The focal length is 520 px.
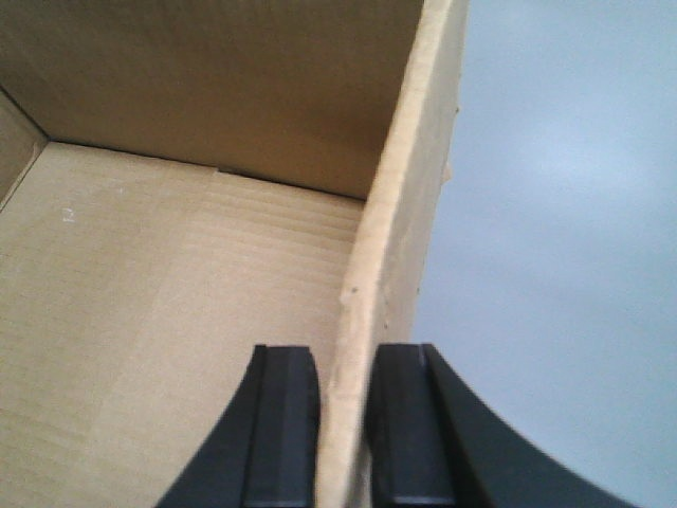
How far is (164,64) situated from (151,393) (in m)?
0.176

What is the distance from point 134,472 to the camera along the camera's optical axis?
26.8 cm

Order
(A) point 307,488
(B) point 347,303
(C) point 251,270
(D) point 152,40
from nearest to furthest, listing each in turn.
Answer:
1. (A) point 307,488
2. (B) point 347,303
3. (D) point 152,40
4. (C) point 251,270

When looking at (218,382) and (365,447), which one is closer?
(365,447)

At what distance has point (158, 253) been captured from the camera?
1.091 ft

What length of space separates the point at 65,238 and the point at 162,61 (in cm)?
15.2

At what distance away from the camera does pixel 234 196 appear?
34.3 centimetres

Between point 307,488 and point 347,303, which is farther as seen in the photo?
point 347,303

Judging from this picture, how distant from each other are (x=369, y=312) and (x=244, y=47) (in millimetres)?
182

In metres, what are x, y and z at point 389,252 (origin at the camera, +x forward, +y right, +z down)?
(0.103, 0.010, 0.003)

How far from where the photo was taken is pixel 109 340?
1.013ft

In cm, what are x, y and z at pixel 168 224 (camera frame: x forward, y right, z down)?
(34.1, -11.0, -0.8)

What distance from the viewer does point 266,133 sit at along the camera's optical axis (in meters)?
0.298

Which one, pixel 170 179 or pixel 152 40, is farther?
pixel 170 179

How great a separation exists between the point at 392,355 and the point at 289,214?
0.792 ft

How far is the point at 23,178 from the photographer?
0.369m

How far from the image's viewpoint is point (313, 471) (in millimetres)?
78

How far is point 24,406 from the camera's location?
0.963 ft

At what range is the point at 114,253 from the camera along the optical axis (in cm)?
33.6

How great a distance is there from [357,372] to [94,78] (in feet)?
0.883

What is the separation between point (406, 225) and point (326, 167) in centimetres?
19.0

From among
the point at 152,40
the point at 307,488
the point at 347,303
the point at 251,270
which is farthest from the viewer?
the point at 251,270

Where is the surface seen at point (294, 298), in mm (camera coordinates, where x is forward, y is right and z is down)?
(306, -25, 36)
